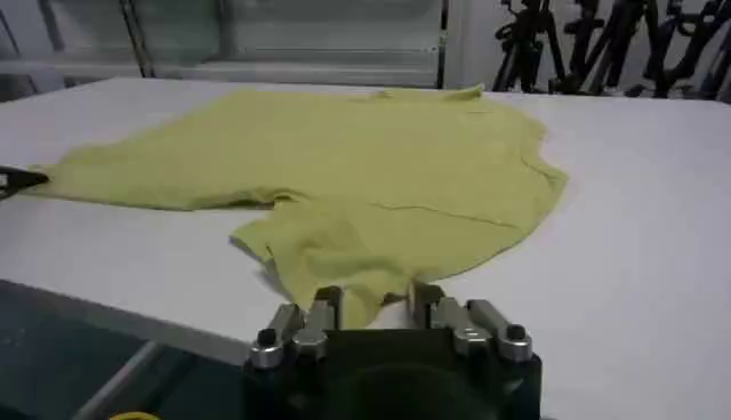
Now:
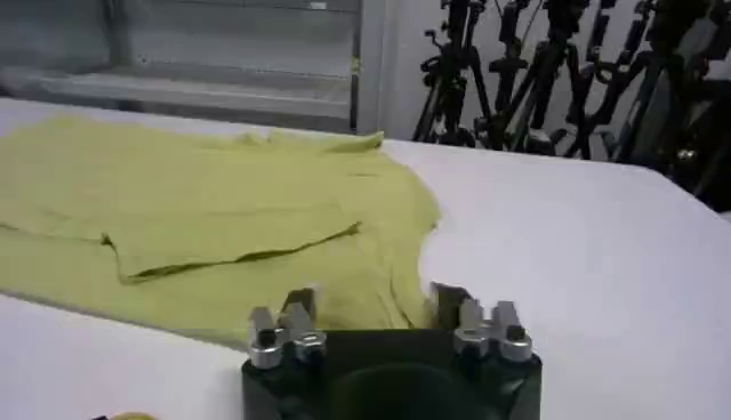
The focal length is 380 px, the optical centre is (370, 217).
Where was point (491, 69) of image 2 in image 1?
[566, 31]
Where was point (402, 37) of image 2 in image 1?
[476, 8]
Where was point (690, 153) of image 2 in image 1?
out of view
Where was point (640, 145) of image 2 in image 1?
[725, 95]
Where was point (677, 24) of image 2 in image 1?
out of view
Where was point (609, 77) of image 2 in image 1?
[692, 29]
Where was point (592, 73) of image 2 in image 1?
[673, 27]
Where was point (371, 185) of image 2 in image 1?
[483, 120]
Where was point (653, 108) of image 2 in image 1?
out of view
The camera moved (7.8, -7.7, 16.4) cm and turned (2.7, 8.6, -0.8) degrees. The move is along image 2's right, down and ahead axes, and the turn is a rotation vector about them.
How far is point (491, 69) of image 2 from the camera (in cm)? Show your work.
Same point in image 1: (566, 31)
Lens distortion: small
Without the rotation = (566, 31) rotated by (-2.7, -8.6, 0.8) degrees = (498, 65)
Shift in x = 498 - 491 = 7 px, too small to triangulate
Estimated depth ≈ 99.9 cm
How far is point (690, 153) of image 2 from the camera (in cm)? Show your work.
Same point in image 1: out of view, so can't triangulate
Estimated depth ≈ 91.9 cm
